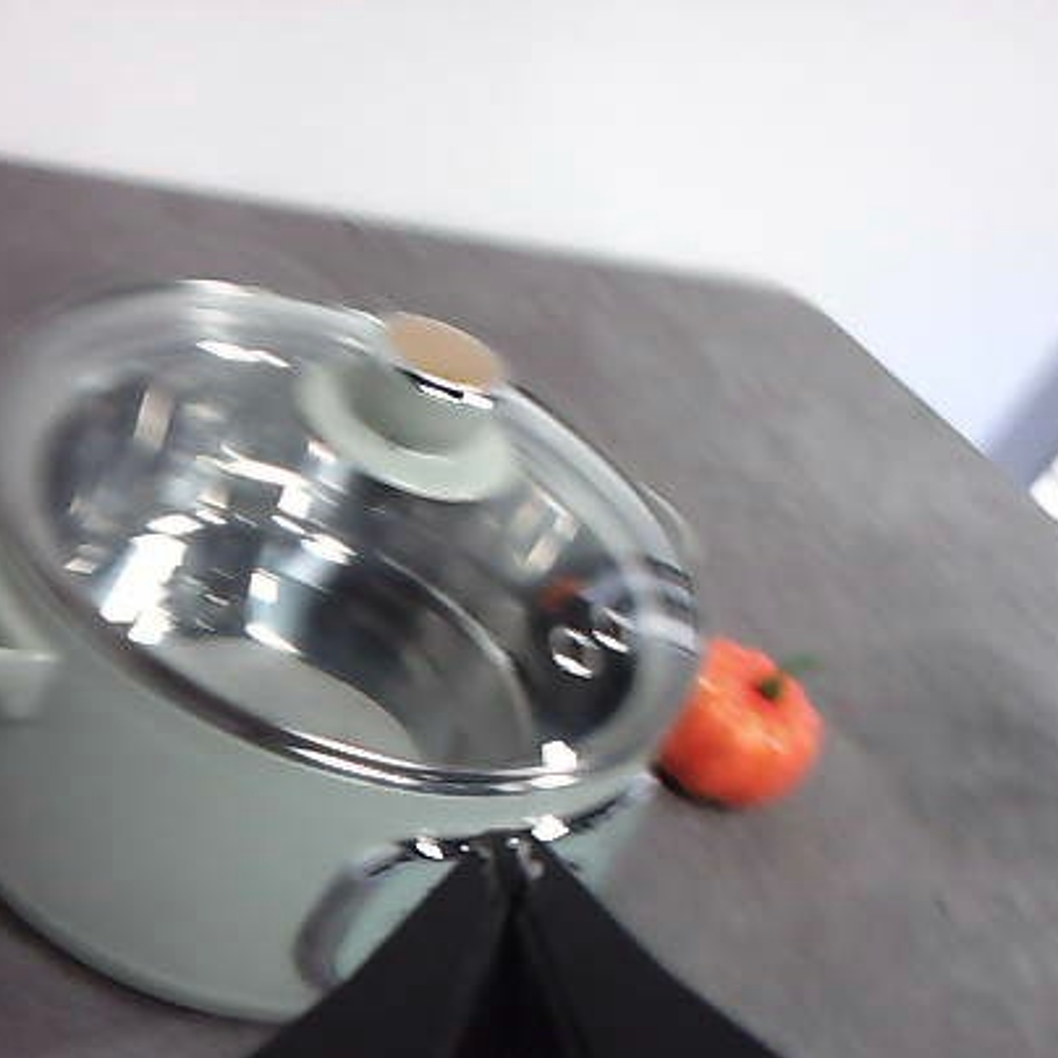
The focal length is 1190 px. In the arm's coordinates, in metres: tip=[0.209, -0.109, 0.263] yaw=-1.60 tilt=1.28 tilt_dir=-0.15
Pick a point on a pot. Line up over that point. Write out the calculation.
Pot: pixel (179, 868)
Where the gripper would land: below the image
Offset right in the image: about -0.028 m
Offset up in the image: about 0.126 m
Image right, in the arm's axes = (cos(yaw), sin(yaw)) = (cos(-1.60), sin(-1.60)) = (-0.029, -1.000)
Image up, in the arm's axes = (-sin(yaw), cos(yaw)) = (1.000, -0.029)
Move = offset right * image right + offset up * image up = -0.028 * (-0.029, -1.000) + 0.126 * (1.000, -0.029) = (0.127, 0.024) m
Goal = tip + move = (0.209, -0.109) + (0.127, 0.024) = (0.336, -0.085) m
Length of the move = sqrt(0.127^2 + 0.024^2) = 0.129 m
Lined up to begin with (within 0.02 m)? 0.129 >= 0.02, so no
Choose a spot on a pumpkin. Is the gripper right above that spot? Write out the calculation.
Pumpkin: pixel (739, 742)
Where the gripper would land: below the image
Offset right in the image: about 0.199 m
Offset up in the image: about 0.305 m
Image right, in the arm's axes = (cos(yaw), sin(yaw)) = (cos(-1.60), sin(-1.60)) = (-0.029, -1.000)
Image up, in the arm's axes = (-sin(yaw), cos(yaw)) = (1.000, -0.029)
Move = offset right * image right + offset up * image up = 0.199 * (-0.029, -1.000) + 0.305 * (1.000, -0.029) = (0.299, -0.208) m
Goal = tip + move = (0.209, -0.109) + (0.299, -0.208) = (0.508, -0.317) m
Length of the move = sqrt(0.299^2 + (-0.208)^2) = 0.364 m
Lined up (within 0.02 m)? 0.364 >= 0.02, so no
